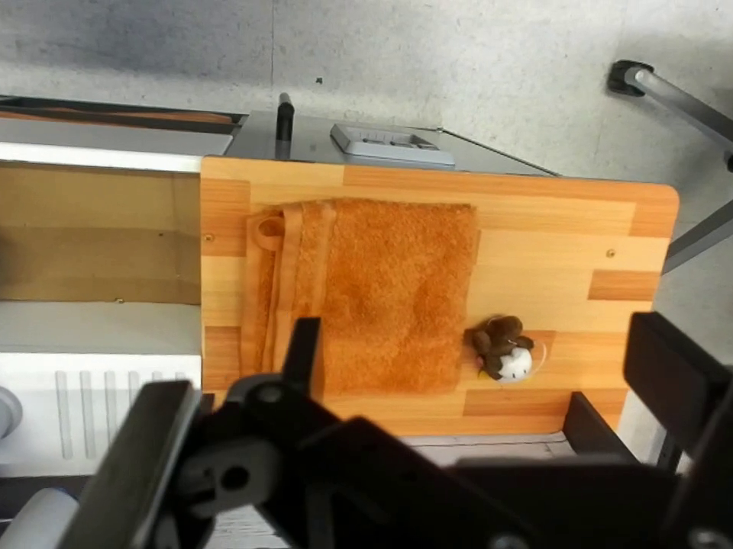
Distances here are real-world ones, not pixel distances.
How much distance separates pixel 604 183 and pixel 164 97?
2.411ft

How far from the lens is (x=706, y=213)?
113.0cm

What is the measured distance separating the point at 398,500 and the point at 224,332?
40.1 centimetres

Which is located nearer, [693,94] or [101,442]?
[101,442]

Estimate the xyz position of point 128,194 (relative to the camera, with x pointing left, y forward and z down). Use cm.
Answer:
(20.6, 49.4, -7.0)

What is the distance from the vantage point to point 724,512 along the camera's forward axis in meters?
0.072

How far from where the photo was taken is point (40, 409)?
1.507 ft

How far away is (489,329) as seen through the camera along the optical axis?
1.584 ft

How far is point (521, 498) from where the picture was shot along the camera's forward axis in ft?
0.276

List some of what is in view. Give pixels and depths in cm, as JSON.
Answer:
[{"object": "folded orange cloth", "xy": [394, 297], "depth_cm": 46.1}, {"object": "brown-and-white toy", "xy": [504, 347], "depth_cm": 47.2}, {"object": "counter", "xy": [554, 266], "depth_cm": 47.7}]

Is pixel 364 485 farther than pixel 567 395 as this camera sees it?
No

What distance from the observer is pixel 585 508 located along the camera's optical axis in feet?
0.276

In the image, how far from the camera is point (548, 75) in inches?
39.40

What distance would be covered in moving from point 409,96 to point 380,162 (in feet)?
1.667

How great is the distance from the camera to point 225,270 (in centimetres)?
44.6

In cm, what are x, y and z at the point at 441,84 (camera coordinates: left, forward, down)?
(-13.2, 97.9, -33.4)

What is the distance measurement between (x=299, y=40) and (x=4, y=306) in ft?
2.057
